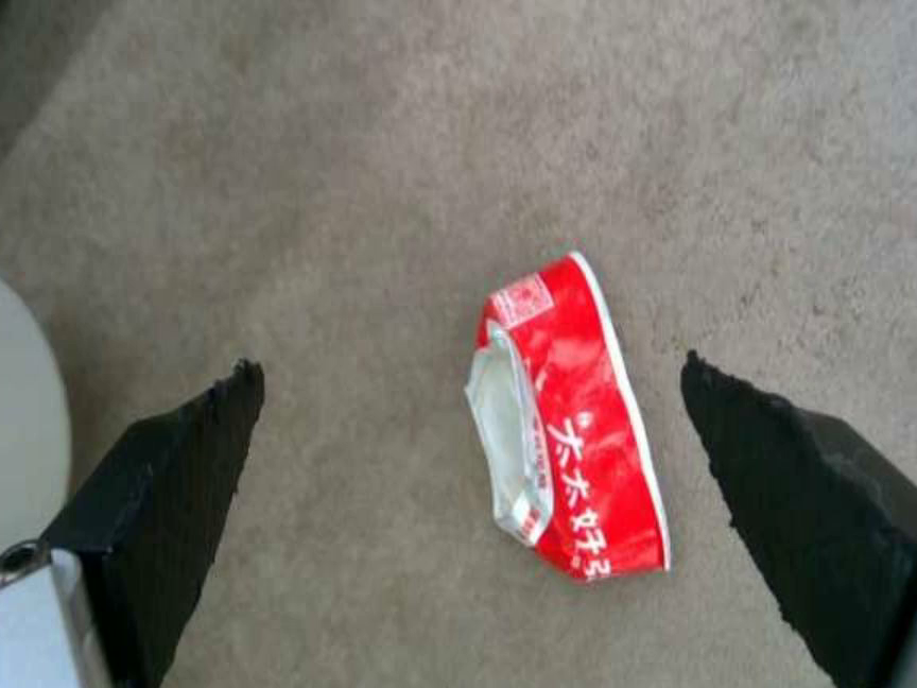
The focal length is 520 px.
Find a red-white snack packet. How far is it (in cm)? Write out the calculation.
Position in the image: (566, 425)
Endpoints: (482, 445), (638, 407)
Size in the image = sqrt((638 - 482)**2 + (445 - 407)**2) = 161 px
Physical size ~ 10.3 cm
Depth = focal length * physical size / size in the image = 520 * 10.3 / 161 = 33.3 cm
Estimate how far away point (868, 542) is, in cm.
7.6
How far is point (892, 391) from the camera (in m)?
0.315
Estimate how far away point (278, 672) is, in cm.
37.0
